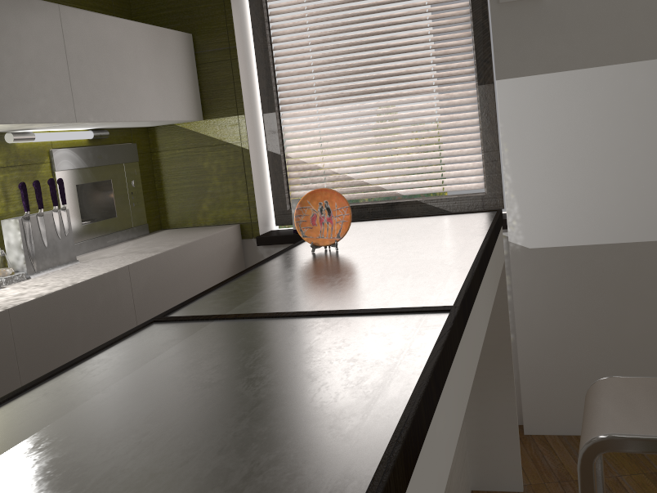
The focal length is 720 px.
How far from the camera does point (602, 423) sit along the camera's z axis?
5.65 ft

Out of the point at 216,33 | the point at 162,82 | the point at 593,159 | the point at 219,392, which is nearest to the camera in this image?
the point at 219,392

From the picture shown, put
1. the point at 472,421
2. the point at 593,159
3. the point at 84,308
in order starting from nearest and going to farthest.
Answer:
the point at 84,308 → the point at 472,421 → the point at 593,159

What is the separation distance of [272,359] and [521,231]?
229cm

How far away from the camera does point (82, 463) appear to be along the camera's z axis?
2.84 feet

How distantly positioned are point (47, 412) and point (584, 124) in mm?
2651

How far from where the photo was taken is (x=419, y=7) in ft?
48.7

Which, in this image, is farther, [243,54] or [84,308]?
[243,54]

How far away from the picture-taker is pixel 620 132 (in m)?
3.06

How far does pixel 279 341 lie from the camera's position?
129cm

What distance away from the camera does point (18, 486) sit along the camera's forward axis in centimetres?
82

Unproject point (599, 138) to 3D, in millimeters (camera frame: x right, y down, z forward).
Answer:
(1163, -463, 3090)

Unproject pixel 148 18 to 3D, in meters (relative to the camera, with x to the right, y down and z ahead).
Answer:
(-0.92, -1.17, 3.70)

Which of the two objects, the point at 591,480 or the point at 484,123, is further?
the point at 484,123

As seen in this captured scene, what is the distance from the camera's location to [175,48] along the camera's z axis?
3.45m

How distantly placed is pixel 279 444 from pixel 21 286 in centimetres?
194

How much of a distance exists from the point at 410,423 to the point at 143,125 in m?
2.97

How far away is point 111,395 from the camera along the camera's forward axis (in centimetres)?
110

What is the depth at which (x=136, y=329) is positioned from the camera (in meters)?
1.48

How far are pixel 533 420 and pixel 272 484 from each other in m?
2.88

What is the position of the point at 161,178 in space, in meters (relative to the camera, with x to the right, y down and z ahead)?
(-0.88, -0.36, 3.83)

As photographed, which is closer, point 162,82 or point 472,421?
point 472,421

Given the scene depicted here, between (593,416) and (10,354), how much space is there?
1.62 meters
